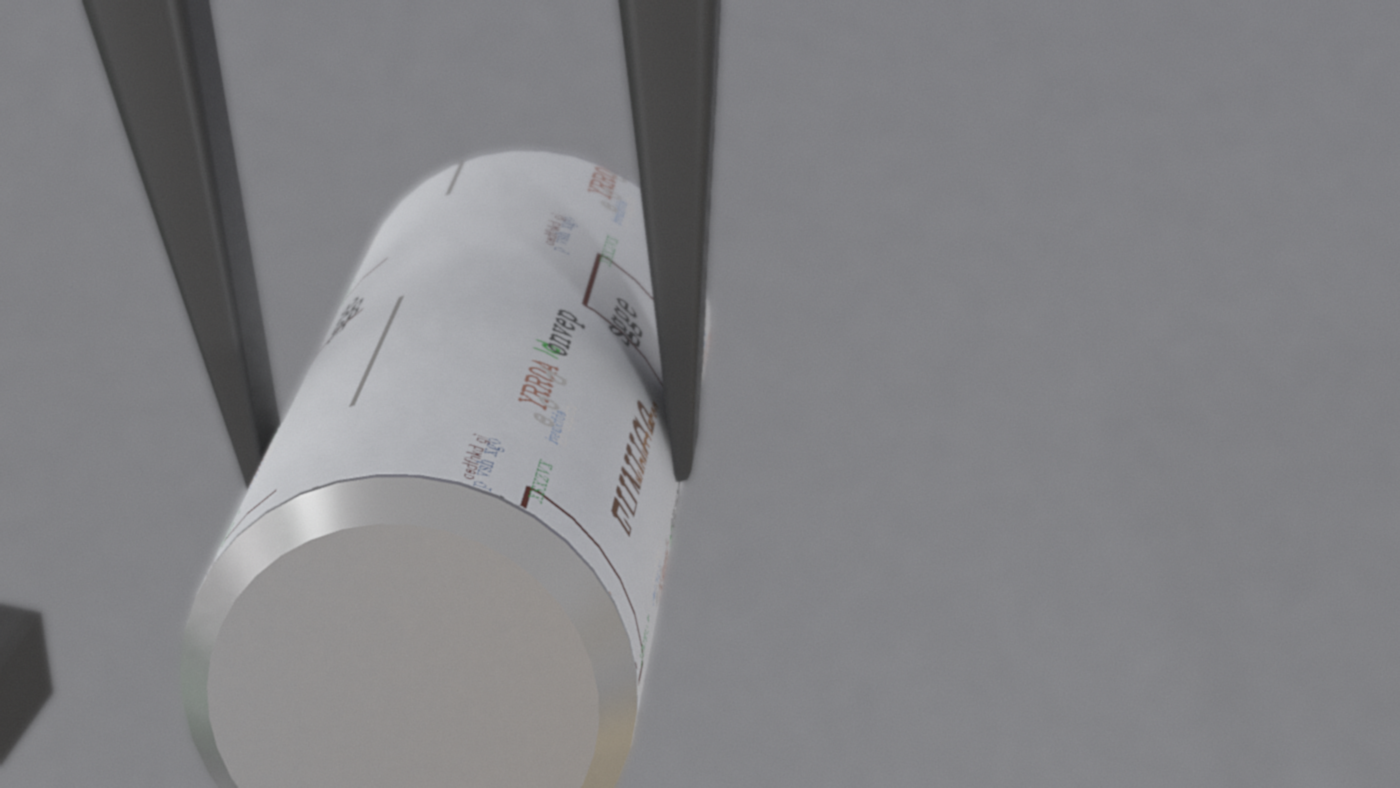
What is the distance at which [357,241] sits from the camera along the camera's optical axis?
227.9 centimetres

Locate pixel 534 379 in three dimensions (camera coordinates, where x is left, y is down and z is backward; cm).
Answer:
(2.0, -0.2, -42.2)

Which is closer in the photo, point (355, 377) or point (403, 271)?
point (355, 377)

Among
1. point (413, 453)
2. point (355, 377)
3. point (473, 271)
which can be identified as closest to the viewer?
point (413, 453)

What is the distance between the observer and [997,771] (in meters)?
1.868

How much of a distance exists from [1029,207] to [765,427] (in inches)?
11.90

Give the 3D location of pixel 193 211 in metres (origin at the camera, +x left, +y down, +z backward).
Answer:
(0.064, -0.023, -0.437)

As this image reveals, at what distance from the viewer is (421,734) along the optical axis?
15.53 inches

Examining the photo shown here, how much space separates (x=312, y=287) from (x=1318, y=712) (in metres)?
0.720

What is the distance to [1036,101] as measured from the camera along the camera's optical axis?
2417 mm

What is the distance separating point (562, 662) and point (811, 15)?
214.7 cm

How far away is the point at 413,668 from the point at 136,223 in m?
1.941

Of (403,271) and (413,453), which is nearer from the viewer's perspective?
(413,453)

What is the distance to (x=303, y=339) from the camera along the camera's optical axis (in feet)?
7.185

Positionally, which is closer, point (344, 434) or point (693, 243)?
point (344, 434)

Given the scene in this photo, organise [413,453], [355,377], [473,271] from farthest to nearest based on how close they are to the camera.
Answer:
[473,271], [355,377], [413,453]

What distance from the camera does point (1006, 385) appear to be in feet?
7.051

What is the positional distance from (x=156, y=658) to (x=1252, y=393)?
0.694 m

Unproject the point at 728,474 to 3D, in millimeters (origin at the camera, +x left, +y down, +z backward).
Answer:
(-17, 48, -2078)

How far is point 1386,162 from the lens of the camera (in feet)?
7.720

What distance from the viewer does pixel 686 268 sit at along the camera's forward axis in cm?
43.5

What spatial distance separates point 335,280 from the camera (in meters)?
2.242

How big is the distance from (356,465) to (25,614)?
44.2cm
